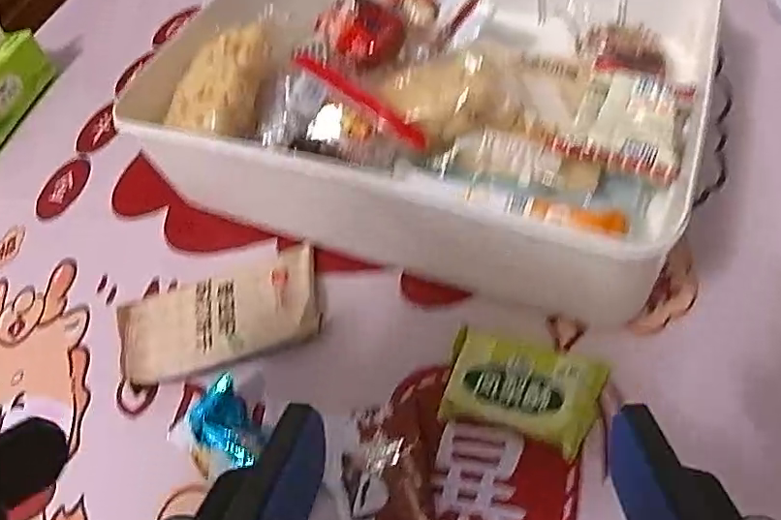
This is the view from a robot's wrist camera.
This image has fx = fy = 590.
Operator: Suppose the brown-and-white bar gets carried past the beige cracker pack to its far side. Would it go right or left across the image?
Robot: left
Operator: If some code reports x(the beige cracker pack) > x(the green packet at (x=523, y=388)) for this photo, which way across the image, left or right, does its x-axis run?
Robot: left
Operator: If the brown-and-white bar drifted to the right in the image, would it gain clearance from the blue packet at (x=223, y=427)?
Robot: yes
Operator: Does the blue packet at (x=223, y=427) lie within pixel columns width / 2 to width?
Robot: no
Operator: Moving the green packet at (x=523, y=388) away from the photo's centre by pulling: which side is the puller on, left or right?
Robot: right
